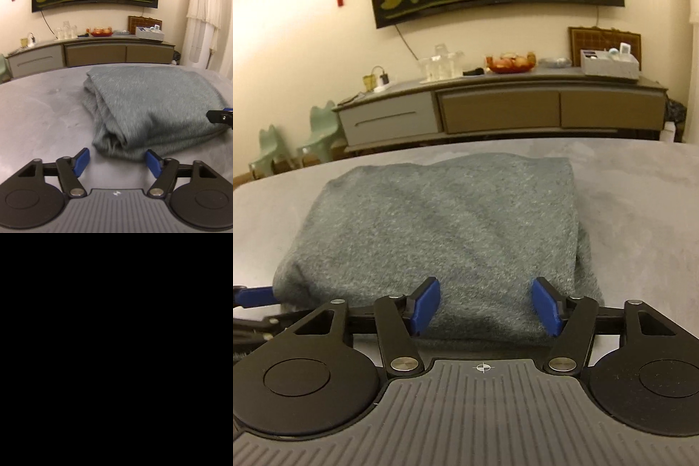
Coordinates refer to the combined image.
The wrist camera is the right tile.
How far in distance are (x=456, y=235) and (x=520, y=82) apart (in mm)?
1069

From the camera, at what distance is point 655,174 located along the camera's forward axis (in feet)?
0.774

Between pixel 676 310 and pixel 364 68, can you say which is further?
pixel 364 68

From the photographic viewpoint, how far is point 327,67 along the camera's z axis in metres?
1.362

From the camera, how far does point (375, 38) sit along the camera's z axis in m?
1.214

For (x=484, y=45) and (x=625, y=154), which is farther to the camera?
(x=484, y=45)

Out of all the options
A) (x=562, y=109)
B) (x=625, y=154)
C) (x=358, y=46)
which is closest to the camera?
(x=625, y=154)

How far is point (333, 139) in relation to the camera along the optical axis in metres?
1.519

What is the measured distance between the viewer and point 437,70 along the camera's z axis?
1.123m

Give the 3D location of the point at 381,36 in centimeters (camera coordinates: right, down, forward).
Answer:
(-51.9, -114.6, 120.1)

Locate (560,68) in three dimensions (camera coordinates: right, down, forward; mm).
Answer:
(458, -826, 1090)

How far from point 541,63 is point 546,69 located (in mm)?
143

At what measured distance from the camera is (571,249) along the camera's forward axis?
5.13 inches

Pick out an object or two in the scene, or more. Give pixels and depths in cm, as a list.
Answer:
- folded garment [445, 233]: 14.8 cm
- long sideboard [502, 103]: 103.6 cm

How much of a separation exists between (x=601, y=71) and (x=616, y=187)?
1.000 m

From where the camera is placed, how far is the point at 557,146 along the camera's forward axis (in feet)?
1.026

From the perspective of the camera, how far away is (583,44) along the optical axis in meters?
1.018

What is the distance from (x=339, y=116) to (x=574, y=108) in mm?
1175
